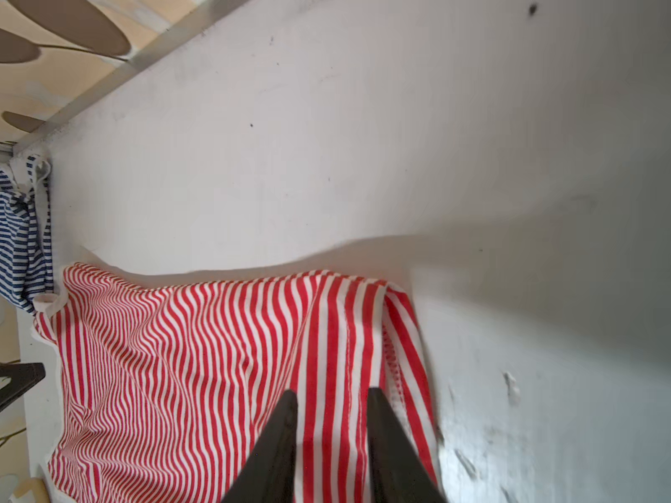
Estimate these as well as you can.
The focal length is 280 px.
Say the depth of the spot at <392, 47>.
122 mm.
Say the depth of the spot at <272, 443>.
69 mm.
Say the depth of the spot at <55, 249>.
387 mm.
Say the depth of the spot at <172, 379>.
235 mm.
